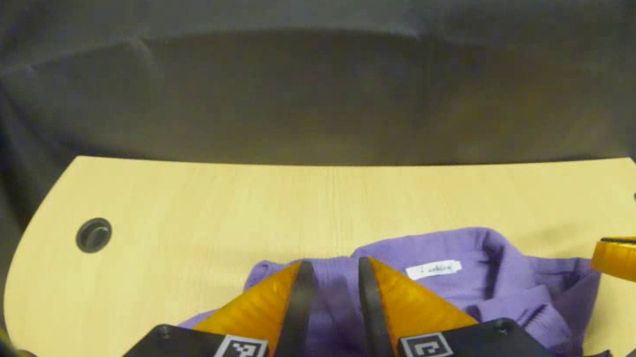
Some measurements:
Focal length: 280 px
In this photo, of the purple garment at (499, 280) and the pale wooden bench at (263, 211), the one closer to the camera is the purple garment.
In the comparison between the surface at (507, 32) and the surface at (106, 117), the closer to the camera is the surface at (507, 32).
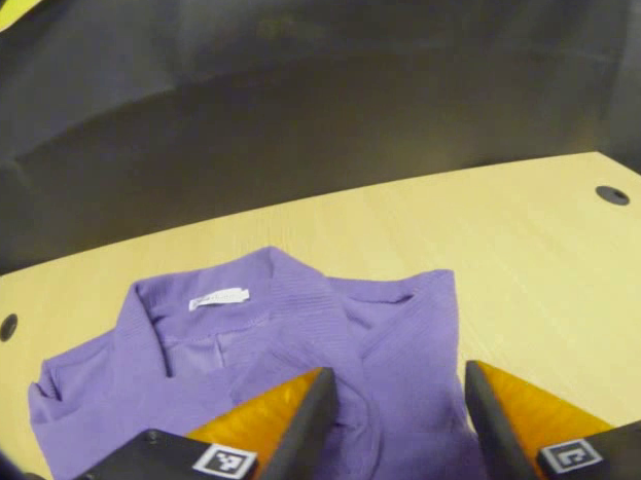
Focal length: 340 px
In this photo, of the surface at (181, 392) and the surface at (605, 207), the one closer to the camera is the surface at (181, 392).
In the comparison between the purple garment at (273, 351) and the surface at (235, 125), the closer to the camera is the purple garment at (273, 351).
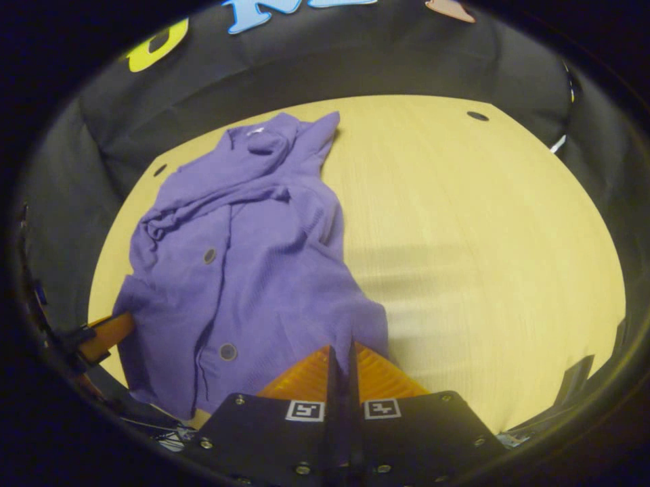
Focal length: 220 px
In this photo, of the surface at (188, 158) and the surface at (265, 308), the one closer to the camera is the surface at (265, 308).
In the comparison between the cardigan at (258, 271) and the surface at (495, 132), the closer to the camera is the cardigan at (258, 271).
